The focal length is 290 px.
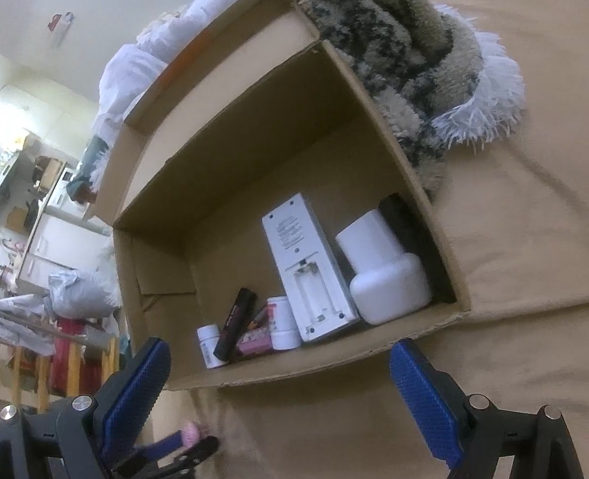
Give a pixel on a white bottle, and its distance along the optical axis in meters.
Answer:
(385, 274), 0.190 meters

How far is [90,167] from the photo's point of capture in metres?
0.522

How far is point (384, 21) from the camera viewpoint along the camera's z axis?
0.220 m

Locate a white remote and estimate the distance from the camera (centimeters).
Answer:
[309,265], 23.2 centimeters

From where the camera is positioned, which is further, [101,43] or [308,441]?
[101,43]

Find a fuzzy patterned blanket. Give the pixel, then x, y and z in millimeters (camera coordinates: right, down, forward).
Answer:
(404,41), at (110, -198, 228)

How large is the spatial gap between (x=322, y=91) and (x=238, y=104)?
6.6 cm

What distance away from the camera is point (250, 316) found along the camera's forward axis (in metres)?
0.293

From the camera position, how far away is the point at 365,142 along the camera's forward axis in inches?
9.72

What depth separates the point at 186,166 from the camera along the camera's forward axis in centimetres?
24.0

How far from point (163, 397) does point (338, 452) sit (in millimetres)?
284

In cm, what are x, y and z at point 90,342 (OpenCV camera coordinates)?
(-113.1, 55.3, 126.0)

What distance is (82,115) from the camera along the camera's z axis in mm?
2650

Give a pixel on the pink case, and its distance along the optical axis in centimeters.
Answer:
(191, 433), 22.3 centimeters

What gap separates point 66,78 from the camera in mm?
1146

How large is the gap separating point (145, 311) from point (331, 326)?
19.8 centimetres

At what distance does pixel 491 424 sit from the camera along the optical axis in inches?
2.15

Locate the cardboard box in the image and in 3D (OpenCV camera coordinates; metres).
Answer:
(332, 363), at (0.020, 0.064, 0.142)

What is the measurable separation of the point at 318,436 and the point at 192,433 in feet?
0.398

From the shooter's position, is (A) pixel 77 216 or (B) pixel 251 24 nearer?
(B) pixel 251 24

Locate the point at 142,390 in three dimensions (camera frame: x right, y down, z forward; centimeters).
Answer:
(-5.0, 4.9, 7.7)
